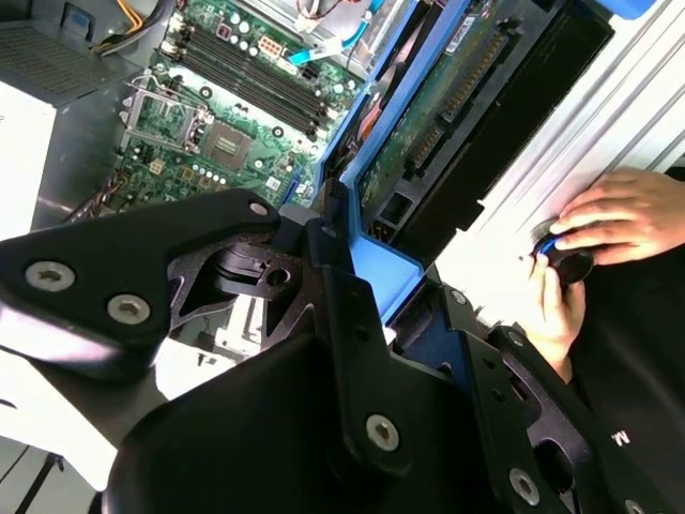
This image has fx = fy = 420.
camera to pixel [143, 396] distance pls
About 68 millimetres from the camera.
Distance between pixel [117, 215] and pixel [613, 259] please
Just about 532 millimetres.
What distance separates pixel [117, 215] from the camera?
Pixel [117, 215] sits about 84 millimetres away.
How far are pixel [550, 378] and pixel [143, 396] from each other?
That's roughly 98 millimetres.
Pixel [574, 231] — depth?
Pixel [574, 231] sits about 464 millimetres away.
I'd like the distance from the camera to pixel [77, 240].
About 74 millimetres from the camera.
